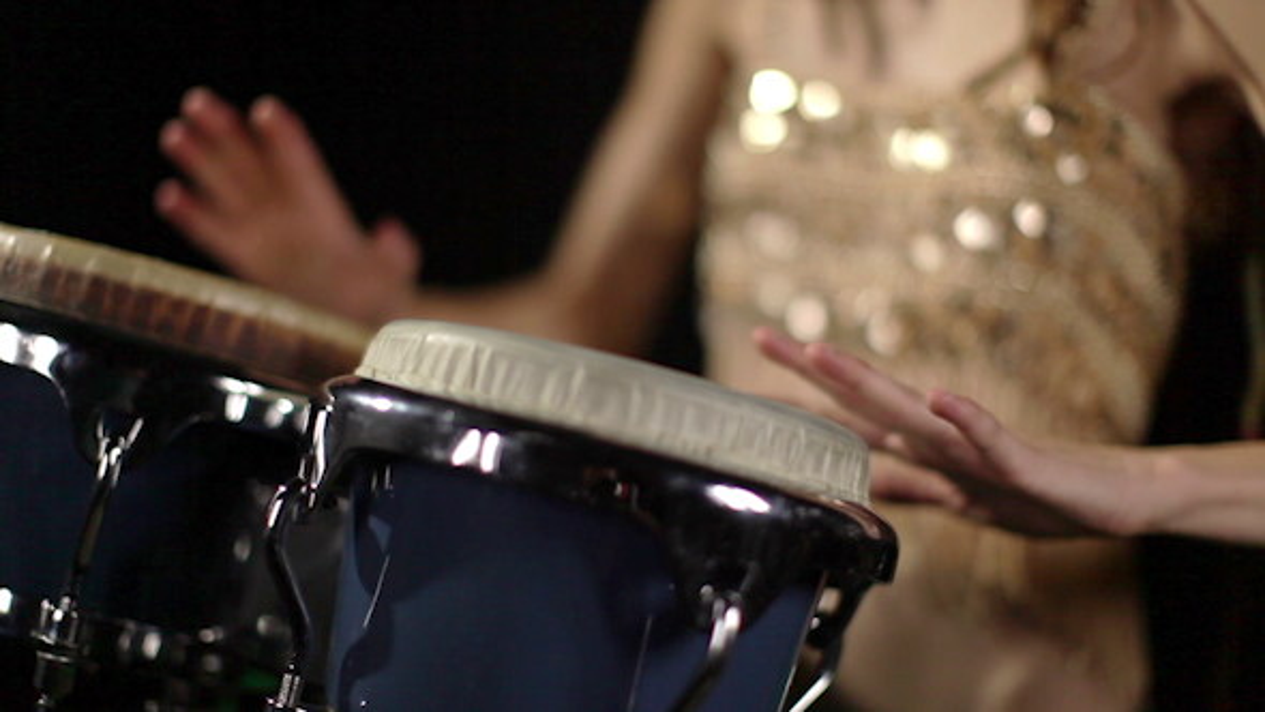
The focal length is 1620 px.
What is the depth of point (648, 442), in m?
0.566
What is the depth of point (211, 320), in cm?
67.5
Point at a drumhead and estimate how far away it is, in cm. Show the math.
Pixel: (622, 404)
Edges: (374, 339), (867, 468)
Size in pixels = √((867 − 374)² + (468 − 339)²) = 510 px
Real size ≈ 18.0 cm
Depth = focal length × real size ÷ size in pixels = 1620 × 18.0 ÷ 510 = 57.2 cm
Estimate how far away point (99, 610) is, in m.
0.667
